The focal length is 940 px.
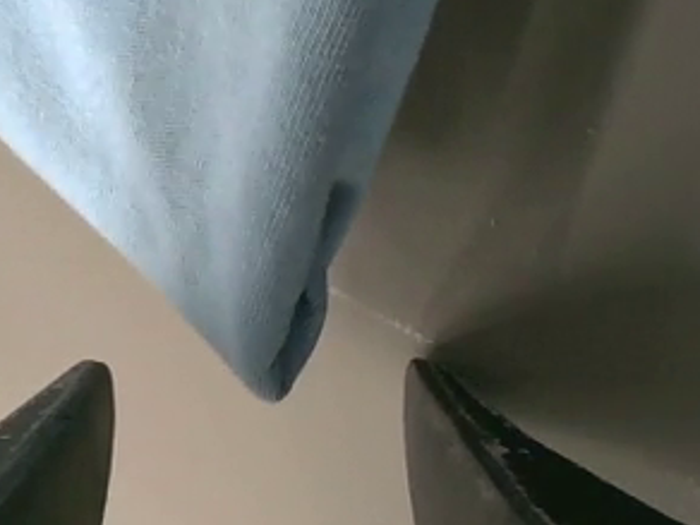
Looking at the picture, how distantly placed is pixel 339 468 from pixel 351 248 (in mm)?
57

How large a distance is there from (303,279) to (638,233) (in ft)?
0.142

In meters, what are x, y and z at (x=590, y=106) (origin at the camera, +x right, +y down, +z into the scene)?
(0.026, -0.017, 0.105)

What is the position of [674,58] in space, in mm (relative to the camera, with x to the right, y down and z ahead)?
(32, -20, 96)

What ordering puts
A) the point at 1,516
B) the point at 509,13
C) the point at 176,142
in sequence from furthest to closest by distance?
1. the point at 176,142
2. the point at 509,13
3. the point at 1,516

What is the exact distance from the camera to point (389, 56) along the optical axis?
0.105 meters

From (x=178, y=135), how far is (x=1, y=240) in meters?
0.131

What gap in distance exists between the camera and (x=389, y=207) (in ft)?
0.443

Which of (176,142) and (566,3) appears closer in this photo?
(566,3)

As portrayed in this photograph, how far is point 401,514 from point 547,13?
0.105 m

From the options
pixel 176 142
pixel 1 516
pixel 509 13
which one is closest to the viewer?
pixel 1 516

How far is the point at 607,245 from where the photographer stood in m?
0.114

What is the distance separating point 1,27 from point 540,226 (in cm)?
8.7

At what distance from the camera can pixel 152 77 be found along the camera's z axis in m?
0.126

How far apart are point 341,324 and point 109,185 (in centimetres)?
4.5

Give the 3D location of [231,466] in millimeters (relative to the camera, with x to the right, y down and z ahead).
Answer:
(-28, 47, 215)

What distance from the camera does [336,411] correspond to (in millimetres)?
173

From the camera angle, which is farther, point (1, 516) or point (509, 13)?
point (509, 13)

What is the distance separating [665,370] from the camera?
0.388ft

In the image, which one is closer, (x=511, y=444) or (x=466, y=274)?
(x=511, y=444)

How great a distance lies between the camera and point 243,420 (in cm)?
20.0

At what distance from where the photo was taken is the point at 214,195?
12.8 centimetres

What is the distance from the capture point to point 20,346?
269mm
